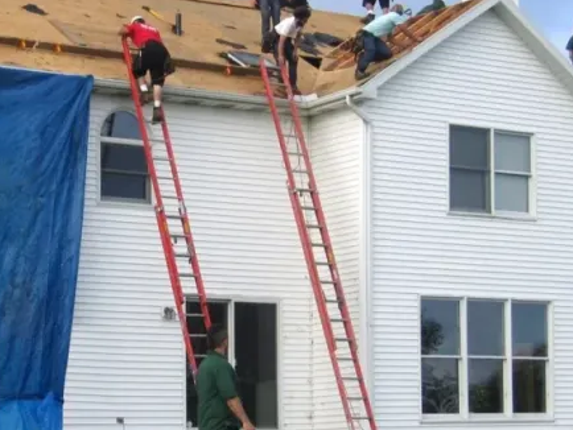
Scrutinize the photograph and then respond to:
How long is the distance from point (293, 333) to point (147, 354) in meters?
2.43

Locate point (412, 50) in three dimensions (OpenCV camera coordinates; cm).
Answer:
(179, -233, 2371)

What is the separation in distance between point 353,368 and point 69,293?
437cm

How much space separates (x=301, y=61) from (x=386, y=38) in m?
1.62

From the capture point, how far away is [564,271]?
25.5 meters

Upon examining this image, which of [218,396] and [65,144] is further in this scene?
[65,144]

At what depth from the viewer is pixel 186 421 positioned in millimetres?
22309

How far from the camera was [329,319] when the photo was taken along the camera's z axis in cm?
2203

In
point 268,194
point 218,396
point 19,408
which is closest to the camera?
point 218,396

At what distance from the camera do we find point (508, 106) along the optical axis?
25070mm

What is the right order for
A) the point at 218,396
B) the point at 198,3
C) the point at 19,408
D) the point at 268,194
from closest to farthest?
the point at 218,396 → the point at 19,408 → the point at 268,194 → the point at 198,3

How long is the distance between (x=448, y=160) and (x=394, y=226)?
1.51 metres

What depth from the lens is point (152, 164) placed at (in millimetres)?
21487

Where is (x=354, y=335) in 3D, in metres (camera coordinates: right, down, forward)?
(0.92, 1.63, 22.52)

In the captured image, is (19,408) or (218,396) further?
(19,408)

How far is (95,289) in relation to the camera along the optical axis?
850 inches

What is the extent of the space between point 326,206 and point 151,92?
340 cm

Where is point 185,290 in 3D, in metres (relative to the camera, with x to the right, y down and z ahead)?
(-1.36, 1.02, 22.36)

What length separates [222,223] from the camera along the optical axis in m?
22.9

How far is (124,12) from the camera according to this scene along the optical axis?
2580 centimetres

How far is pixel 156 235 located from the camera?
875 inches

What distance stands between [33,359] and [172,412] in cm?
267
